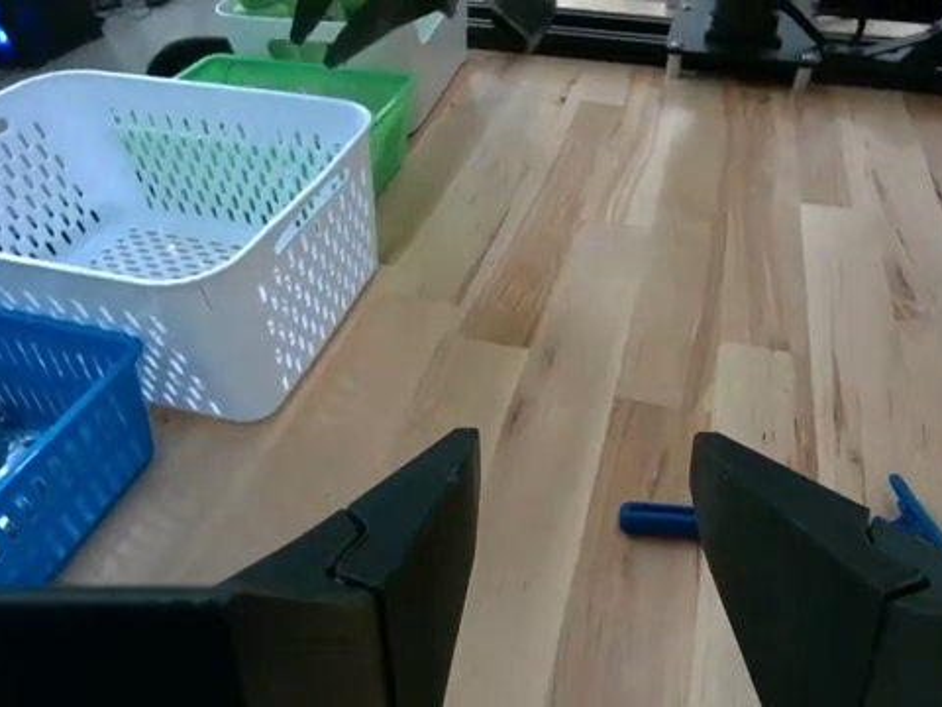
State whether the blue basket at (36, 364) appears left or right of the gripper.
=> left
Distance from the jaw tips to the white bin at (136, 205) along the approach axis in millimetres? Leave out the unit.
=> 289
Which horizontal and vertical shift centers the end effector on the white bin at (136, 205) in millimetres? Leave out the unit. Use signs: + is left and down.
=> 247, -13
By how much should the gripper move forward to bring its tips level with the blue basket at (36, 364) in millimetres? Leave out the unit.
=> 139
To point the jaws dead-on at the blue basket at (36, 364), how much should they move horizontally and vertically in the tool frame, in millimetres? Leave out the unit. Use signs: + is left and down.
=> 208, 33
